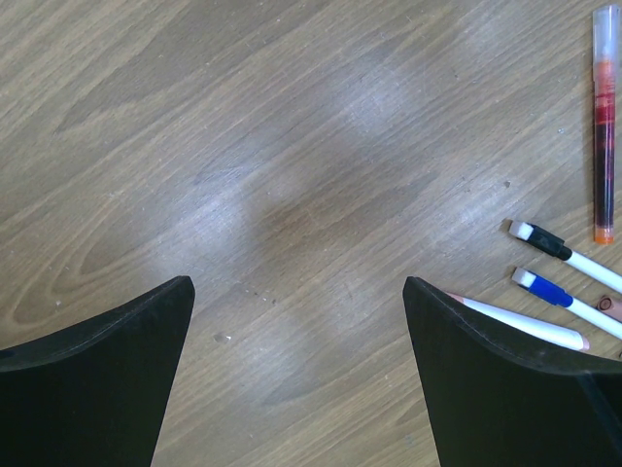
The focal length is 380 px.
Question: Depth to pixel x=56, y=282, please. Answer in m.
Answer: 0.245 meters

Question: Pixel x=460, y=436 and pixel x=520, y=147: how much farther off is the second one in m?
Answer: 0.143 meters

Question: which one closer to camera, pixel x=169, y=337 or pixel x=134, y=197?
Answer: pixel x=169, y=337

